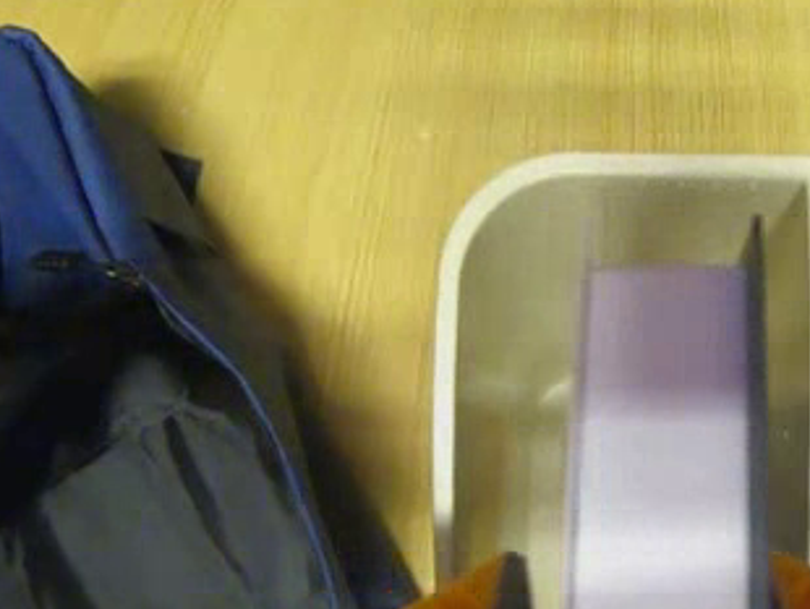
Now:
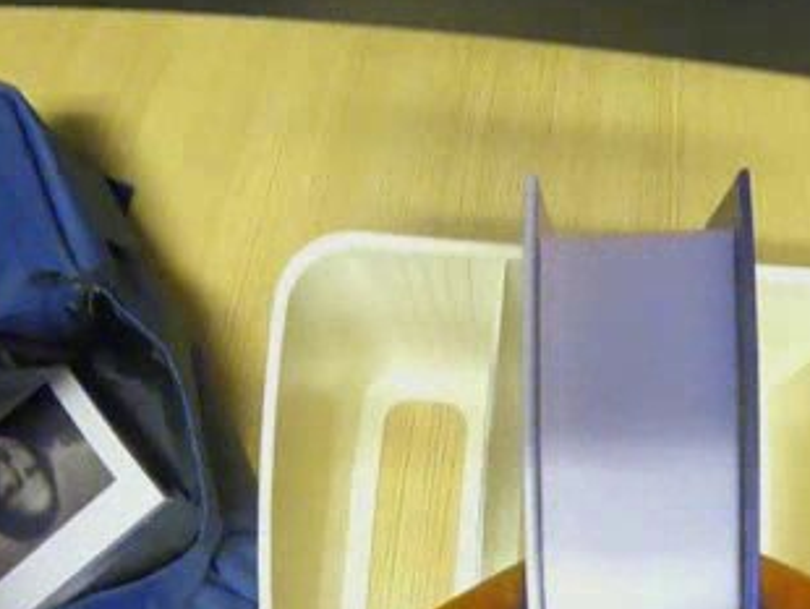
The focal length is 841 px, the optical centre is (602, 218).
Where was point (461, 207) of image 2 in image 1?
[632, 155]
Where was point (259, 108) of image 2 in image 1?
[362, 53]
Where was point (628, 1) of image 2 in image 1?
out of view
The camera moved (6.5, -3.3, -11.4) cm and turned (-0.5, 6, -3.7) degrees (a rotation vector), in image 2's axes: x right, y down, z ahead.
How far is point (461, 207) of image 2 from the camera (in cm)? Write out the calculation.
Match in image 1: (632, 155)
Lens distortion: too large to triangulate
Depth ~ 54.4 cm
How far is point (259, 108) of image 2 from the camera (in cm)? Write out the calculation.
Match in image 1: (362, 53)
Lens distortion: too large to triangulate
Depth ~ 55.7 cm
